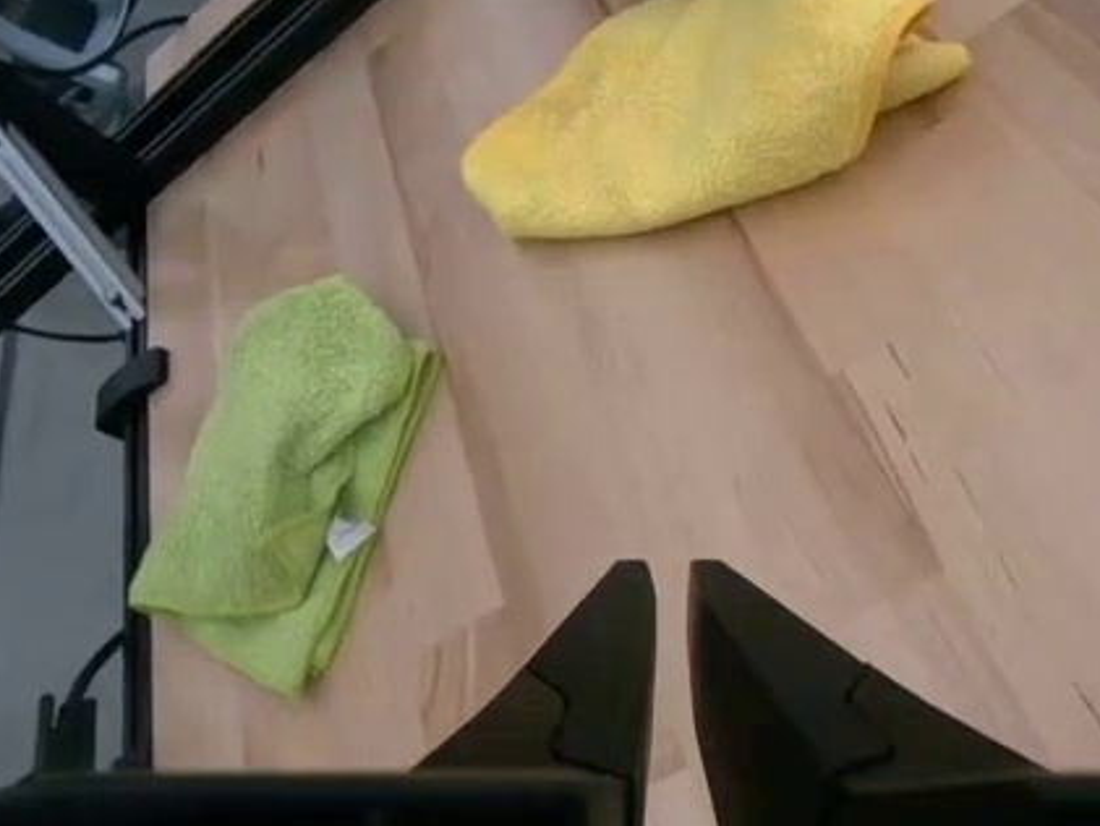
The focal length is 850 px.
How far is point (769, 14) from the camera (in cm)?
29.3
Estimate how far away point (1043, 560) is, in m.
0.227
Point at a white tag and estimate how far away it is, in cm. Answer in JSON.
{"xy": [348, 531], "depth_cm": 34.5}
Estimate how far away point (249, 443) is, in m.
0.367
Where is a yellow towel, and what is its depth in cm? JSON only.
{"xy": [714, 100], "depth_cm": 31.4}
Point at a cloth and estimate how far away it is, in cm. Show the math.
Pixel: (312, 419)
Edge pixels: (218, 657), (366, 300)
Apparent size = √((366 − 218)² + (657 − 300)²) = 386 px
Real size ≈ 16.7 cm
Distance from the camera = focal length × real size / apparent size = 850 × 16.7 / 386 = 36.8 cm
